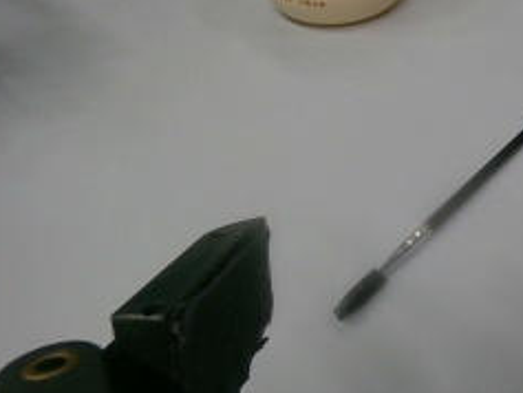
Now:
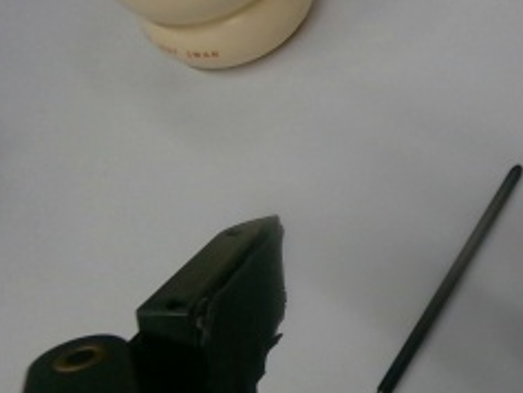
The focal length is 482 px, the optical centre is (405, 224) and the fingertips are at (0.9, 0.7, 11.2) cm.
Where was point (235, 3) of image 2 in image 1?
out of view
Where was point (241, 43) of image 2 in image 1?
[342, 4]
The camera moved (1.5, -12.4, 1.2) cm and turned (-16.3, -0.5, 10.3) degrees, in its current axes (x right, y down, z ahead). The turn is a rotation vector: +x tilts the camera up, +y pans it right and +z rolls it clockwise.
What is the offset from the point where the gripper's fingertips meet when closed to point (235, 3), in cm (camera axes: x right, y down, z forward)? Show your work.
Same point in image 1: out of view, so can't triangulate
Depth by eye ≈ 22.9 cm
Right of the camera ≈ -8.2 cm
Down from the camera ≈ -10.6 cm
Offset = (right, down, depth) - fingertips = (-8.2, -10.6, 22.9) - (0.9, 0.7, 11.2) = (-9.1, -11.3, 11.7) cm
Between the fingers? no
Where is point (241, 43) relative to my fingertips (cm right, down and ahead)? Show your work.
Same point in image 1: (342, 4)
Lens distortion: small
Corrected for the turn = (342, 4) rotated by (16.3, 0.5, -10.3) degrees = (275, -172)
Shift in y = -172 - 43 = -215 px
Pixels from centre = -172 - 224 = -396 px
Depth = (focal length * move down - pixels from centre * move ahead) / shift = (482 * (-12.4) - (-396) * 1.2) / (-215) = (-5976.8 - (-475.2)) / (-215) = -5501.6 / (-215) = 25.6 cm
Right of the camera = (x - centre x) * depth / focal length = (241 - 405) * 25.6 / 482 = -8.7 cm
Down from the camera = (y - centre y) * depth / focal length = (43 - 224) * 25.6 / 482 = -9.6 cm
Offset = (right, down, depth) - fingertips = (-8.7, -9.6, 25.6) - (0.9, 0.7, 11.2) = (-9.6, -10.3, 14.4) cm
Between the fingers? no
